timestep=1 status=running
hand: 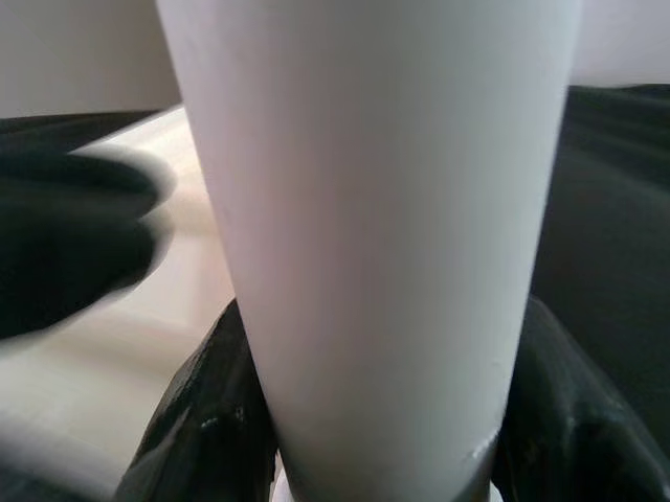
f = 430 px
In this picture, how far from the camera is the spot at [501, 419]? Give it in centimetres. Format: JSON {"value_cm": 6.1}
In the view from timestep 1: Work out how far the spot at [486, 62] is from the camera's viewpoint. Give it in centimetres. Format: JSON {"value_cm": 4.7}
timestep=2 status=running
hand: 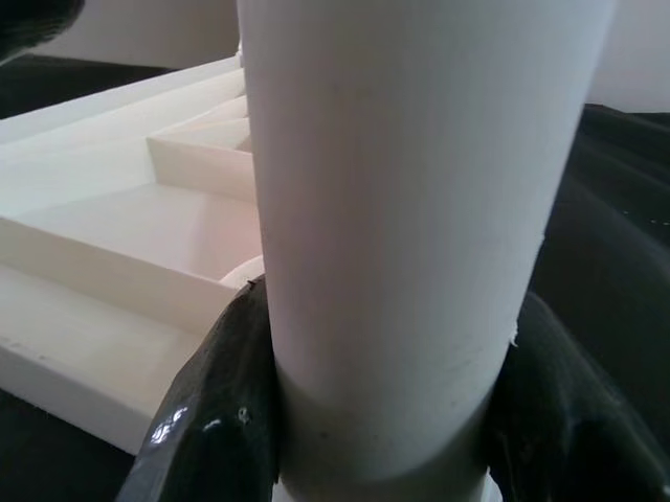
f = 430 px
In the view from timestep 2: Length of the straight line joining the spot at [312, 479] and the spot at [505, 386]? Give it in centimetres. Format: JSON {"value_cm": 3.4}
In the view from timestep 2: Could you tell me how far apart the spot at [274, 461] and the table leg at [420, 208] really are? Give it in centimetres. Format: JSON {"value_cm": 4.7}
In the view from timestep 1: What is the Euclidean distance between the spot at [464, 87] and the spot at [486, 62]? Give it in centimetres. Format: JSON {"value_cm": 0.3}
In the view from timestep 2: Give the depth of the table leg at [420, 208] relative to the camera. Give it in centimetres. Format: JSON {"value_cm": 4.9}
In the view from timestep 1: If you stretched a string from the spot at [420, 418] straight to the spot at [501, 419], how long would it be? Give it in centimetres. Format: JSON {"value_cm": 1.5}
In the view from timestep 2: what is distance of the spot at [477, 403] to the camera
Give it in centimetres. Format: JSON {"value_cm": 6.2}
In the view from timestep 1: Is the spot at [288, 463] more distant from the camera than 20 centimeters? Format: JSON {"value": false}
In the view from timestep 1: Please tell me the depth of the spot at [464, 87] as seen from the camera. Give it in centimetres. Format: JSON {"value_cm": 4.7}
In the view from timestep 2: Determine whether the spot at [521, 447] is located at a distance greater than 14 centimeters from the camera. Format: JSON {"value": false}
